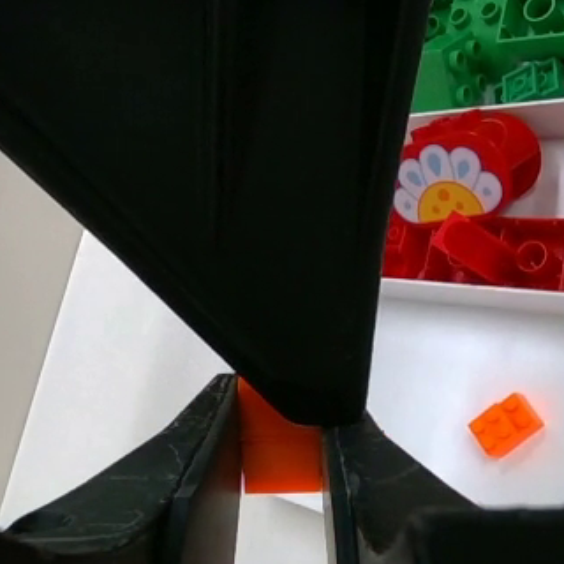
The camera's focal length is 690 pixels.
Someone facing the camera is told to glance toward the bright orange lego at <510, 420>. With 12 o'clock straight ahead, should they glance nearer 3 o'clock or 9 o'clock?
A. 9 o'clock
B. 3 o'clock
A
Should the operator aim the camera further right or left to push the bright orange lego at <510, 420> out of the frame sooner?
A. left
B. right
A
